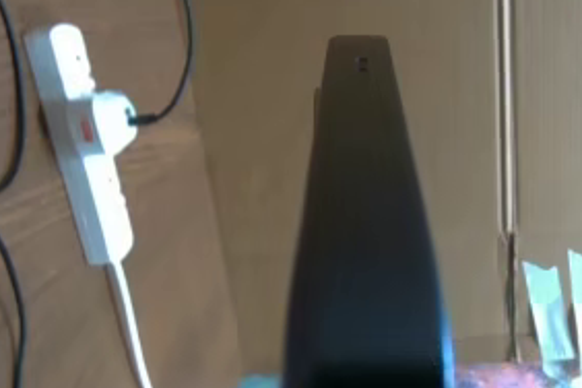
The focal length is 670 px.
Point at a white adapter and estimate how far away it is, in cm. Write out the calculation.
Pixel: (87, 114)
Edge pixels: (65, 24), (127, 255)
Apparent size = √((127 − 65)² + (255 − 24)²) = 239 px
Actual size ≈ 20.7 cm
Distance = focal length × actual size / apparent size = 670 × 20.7 / 239 = 58.0 cm
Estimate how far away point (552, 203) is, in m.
0.981
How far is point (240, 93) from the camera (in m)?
0.949
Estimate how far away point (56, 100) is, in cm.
55.0
